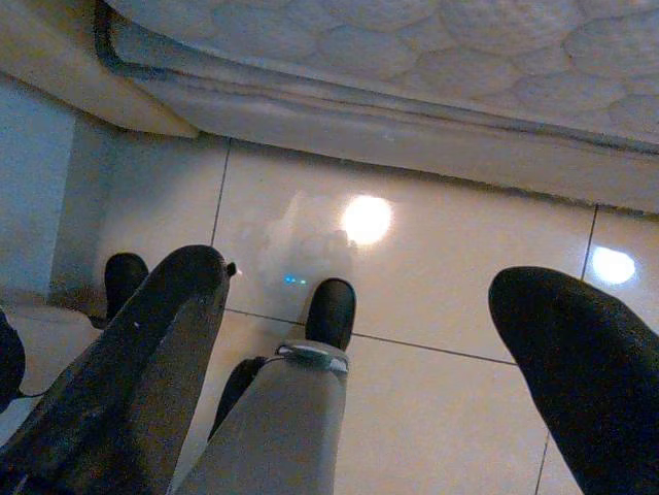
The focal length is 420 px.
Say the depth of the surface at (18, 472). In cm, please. 5.3
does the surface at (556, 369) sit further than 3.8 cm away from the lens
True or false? True.
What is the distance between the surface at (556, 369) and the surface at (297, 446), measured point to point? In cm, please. 15.1
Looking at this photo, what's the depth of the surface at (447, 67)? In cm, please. 27.8
